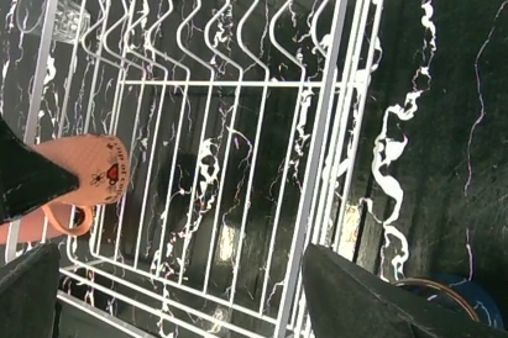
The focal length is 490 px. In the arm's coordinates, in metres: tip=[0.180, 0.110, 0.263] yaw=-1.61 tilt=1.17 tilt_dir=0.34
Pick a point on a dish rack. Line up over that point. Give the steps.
Dish rack: pixel (225, 56)
Spot straight below the gripper: (419, 259)
Offset right in the picture: about -0.154 m
Offset up in the picture: about 0.192 m
Picture right, in the arm's axes = (cos(yaw), sin(yaw)) = (cos(-1.61), sin(-1.61)) = (-0.039, -0.999)
Picture up, in the arm's axes = (-sin(yaw), cos(yaw)) = (0.999, -0.039)
Move = offset right * picture right + offset up * picture up = -0.154 * (-0.039, -0.999) + 0.192 * (0.999, -0.039) = (0.198, 0.146) m
Goal = tip + move = (0.180, 0.110) + (0.198, 0.146) = (0.378, 0.256) m
Distance to move = sqrt(0.198^2 + 0.146^2) = 0.246 m
Lined up before the move (within 0.02 m)? 0.246 >= 0.02, so no
